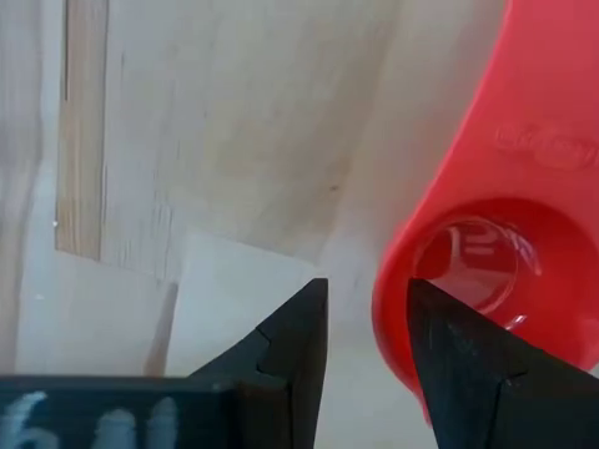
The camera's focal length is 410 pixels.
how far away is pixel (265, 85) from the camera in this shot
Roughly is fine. 118 mm.
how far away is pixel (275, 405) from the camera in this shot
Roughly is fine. 49 mm.
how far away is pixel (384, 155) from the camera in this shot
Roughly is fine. 121 mm.
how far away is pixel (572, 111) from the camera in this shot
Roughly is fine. 88 mm.
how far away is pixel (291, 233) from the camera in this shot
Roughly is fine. 134 mm.
